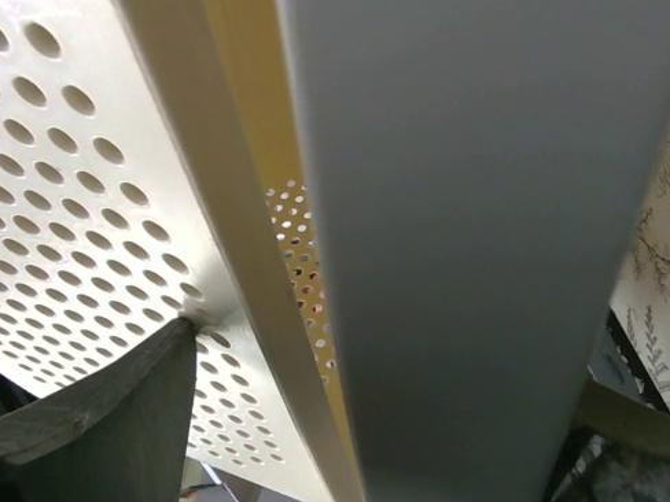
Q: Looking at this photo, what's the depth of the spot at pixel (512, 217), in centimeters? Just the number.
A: 5.3
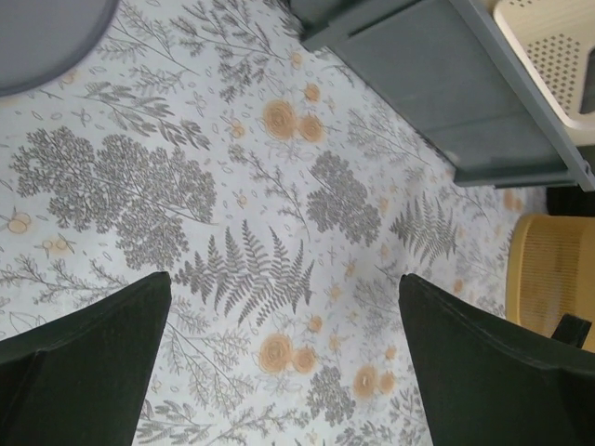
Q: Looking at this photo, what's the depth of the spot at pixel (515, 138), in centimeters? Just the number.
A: 47.1
